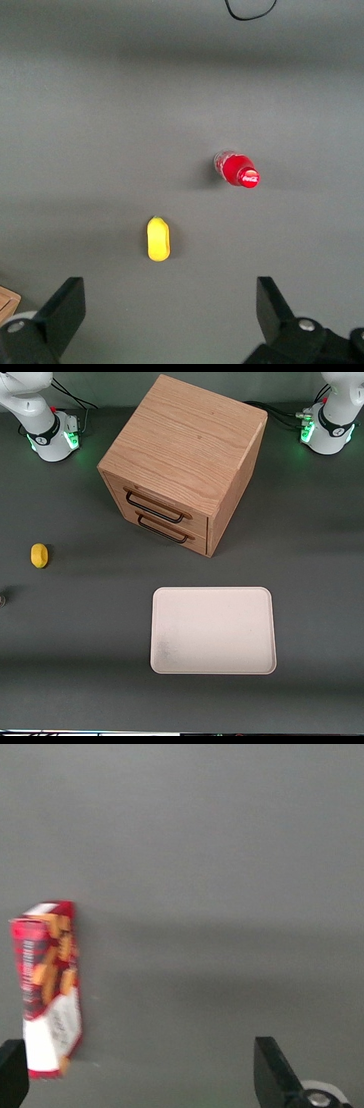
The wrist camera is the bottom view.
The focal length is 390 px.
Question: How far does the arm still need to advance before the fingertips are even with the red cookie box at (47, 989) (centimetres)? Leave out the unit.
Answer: 31.1

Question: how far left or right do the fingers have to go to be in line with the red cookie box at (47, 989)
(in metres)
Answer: left 0.134

